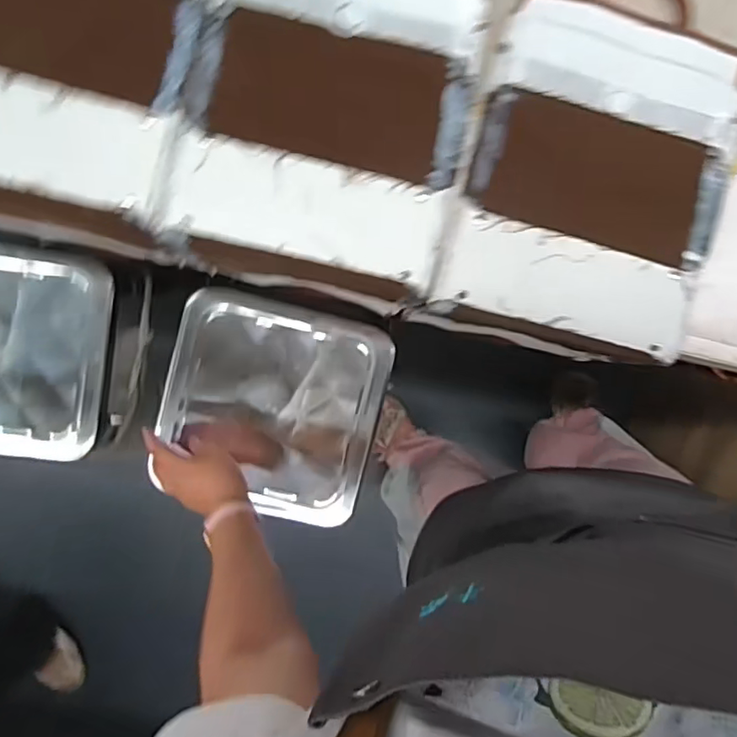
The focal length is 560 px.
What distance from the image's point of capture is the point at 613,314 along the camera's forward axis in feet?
1.769

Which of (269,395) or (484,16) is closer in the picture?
(484,16)

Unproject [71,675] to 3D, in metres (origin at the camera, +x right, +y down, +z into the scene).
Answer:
(-0.639, 0.658, 1.277)

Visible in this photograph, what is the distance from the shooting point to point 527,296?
0.528m

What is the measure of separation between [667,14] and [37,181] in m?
0.602

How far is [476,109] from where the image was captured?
0.507m

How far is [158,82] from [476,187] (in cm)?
30.1

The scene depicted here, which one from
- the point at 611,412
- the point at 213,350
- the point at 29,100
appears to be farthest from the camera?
the point at 611,412

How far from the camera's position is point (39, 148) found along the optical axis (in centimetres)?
48.3

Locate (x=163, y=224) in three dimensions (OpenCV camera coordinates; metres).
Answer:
(-0.182, -0.129, 0.497)

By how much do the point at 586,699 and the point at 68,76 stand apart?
1.898 ft

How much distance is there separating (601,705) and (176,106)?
52.1 centimetres

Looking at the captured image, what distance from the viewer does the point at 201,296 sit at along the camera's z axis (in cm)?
74.2

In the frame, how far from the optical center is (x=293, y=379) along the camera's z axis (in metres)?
0.777

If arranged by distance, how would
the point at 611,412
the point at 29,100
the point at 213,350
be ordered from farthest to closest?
the point at 611,412, the point at 213,350, the point at 29,100

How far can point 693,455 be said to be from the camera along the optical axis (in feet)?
3.368

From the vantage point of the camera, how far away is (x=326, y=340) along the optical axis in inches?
30.32

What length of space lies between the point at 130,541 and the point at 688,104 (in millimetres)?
1626

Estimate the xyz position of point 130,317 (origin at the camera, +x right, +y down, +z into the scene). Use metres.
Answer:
(-0.367, -0.081, 0.876)

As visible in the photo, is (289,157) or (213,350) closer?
(289,157)

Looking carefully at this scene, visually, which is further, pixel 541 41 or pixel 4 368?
pixel 4 368

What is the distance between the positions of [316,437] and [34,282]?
0.438 meters

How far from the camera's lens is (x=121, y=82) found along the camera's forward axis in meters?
0.480
